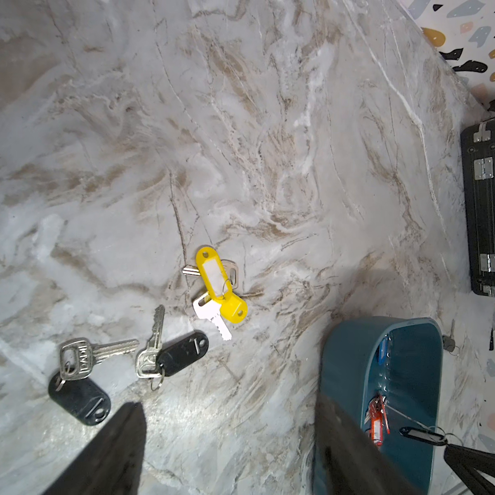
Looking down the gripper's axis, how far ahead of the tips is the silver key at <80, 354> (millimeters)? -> about 84 mm
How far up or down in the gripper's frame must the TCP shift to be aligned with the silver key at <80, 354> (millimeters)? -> down: 58 mm
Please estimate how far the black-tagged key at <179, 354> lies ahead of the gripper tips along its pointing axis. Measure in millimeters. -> about 111 mm
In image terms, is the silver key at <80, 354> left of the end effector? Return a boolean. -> true
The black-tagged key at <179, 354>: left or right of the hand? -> left
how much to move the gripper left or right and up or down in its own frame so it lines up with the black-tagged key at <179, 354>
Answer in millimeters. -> left: 43 mm / down: 85 mm
